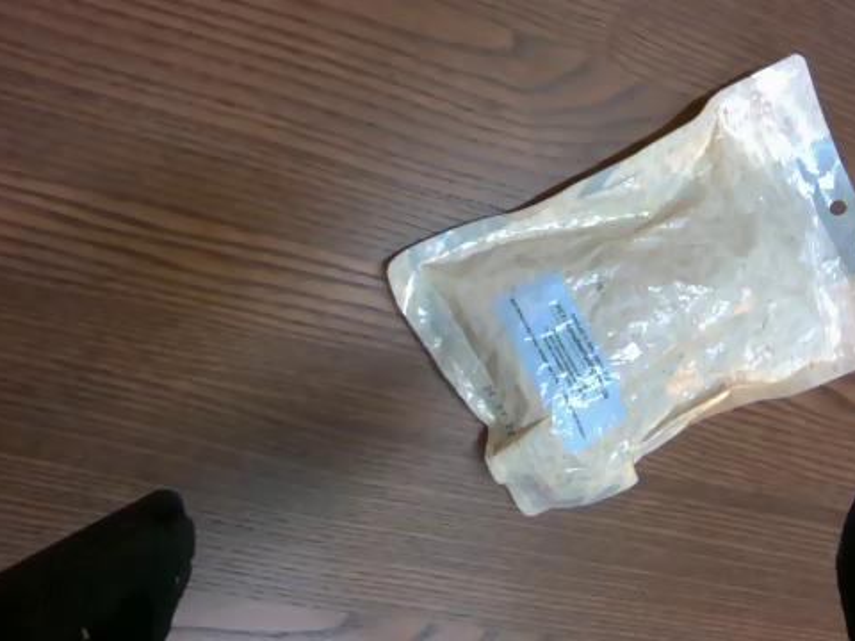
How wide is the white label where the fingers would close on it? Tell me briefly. The white label has a width of 0.032 m.
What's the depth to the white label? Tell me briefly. In this image, the depth of the white label is roughly 0.254 m.
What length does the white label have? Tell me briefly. The physical length of the white label comes to roughly 0.076 m.
